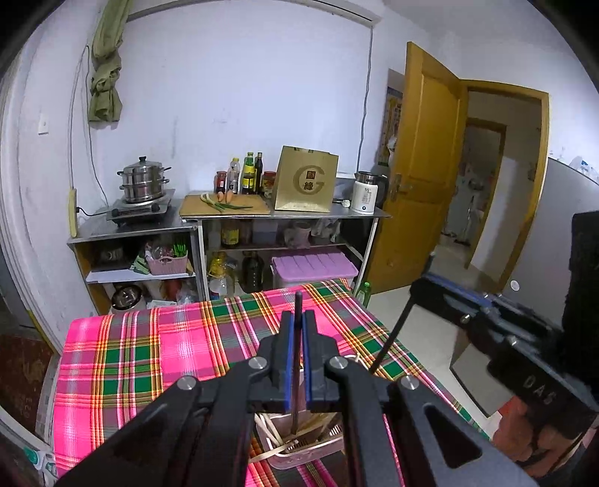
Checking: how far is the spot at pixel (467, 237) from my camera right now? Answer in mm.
Roughly 3260 mm.
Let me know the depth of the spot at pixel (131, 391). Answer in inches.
Somewhere near 11 in.
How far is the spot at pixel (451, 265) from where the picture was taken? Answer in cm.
I'd estimate 250 cm.
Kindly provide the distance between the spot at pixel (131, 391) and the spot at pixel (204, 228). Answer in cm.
Best guess: 95 cm.
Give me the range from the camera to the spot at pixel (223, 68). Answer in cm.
Estimated at 99 cm.
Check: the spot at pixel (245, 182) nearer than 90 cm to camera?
No.
